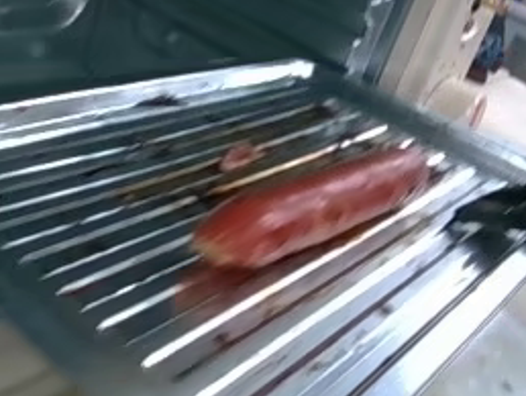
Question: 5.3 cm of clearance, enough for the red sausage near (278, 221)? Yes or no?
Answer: yes

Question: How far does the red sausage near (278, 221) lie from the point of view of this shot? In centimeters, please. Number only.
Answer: 25.1

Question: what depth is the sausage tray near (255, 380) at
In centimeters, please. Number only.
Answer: 19.9

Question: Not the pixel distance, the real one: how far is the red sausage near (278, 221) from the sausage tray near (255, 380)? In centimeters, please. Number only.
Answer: 6.4

